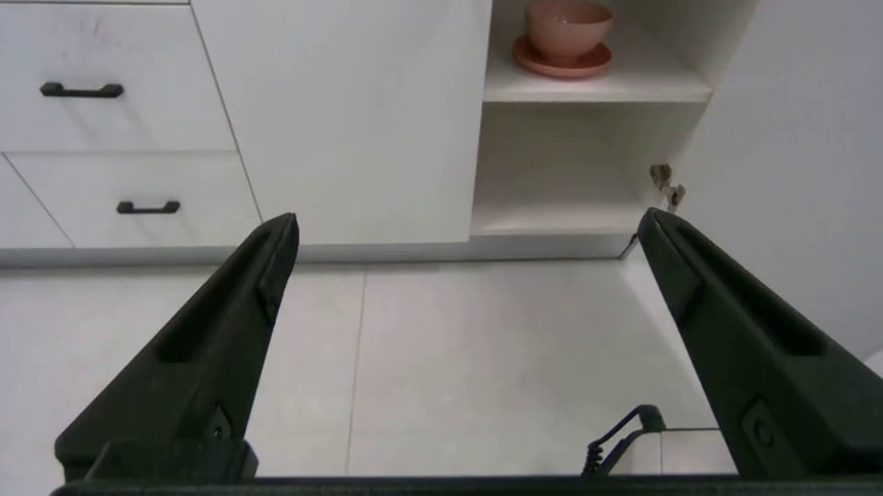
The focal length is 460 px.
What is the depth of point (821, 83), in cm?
56.3
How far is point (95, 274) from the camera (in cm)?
95.0
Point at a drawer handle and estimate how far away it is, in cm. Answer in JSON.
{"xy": [53, 88], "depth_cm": 64.0}
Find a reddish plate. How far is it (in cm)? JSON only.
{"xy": [593, 62], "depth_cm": 75.6}
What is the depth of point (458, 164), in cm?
77.7
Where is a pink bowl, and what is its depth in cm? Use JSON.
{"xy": [587, 26], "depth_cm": 71.9}
